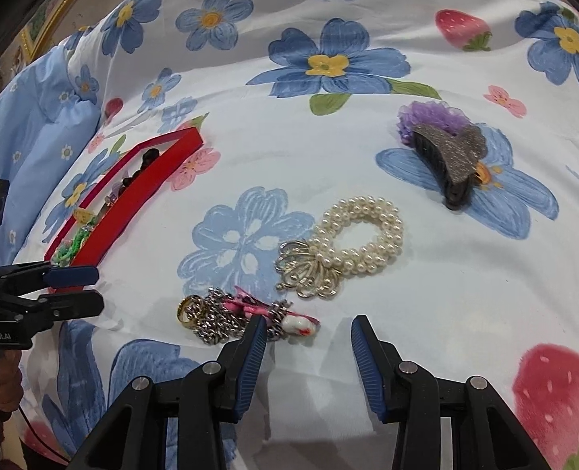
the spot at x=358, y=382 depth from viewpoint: 10.1 centimeters
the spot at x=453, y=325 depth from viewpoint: 10.5 centimeters
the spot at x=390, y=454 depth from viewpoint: 6.9 centimeters
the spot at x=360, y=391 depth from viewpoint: 9.7 centimeters
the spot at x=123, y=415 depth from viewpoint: 4.7 centimeters
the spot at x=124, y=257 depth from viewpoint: 21.2 centimeters
